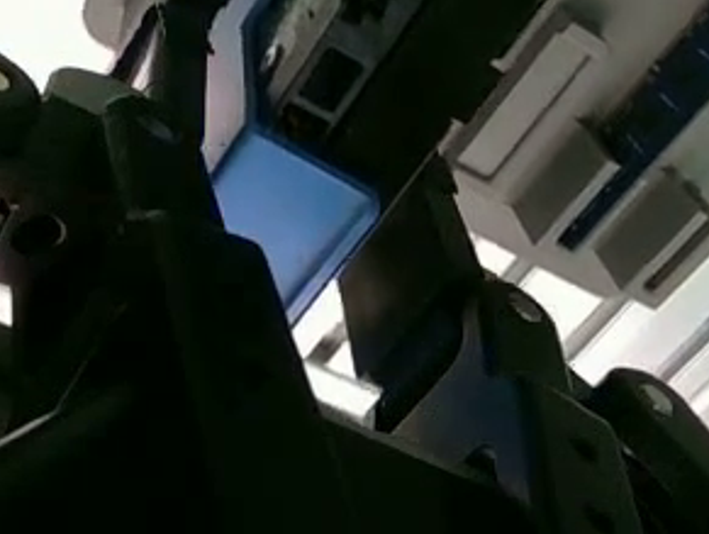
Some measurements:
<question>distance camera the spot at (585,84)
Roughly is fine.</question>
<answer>29 cm</answer>
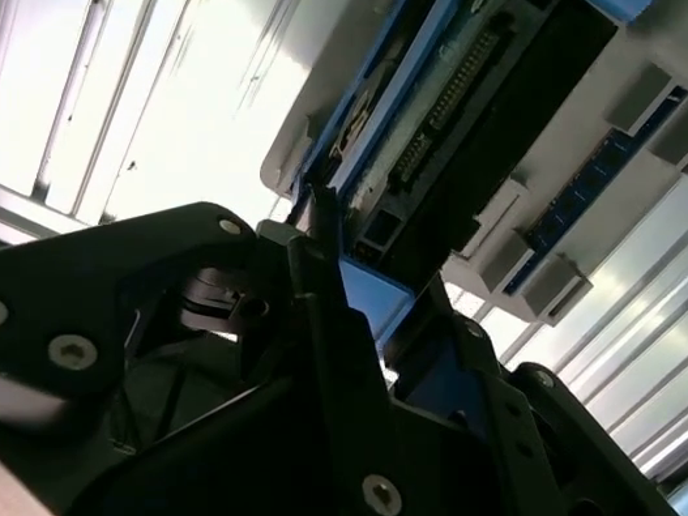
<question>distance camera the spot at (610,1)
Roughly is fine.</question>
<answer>10 cm</answer>
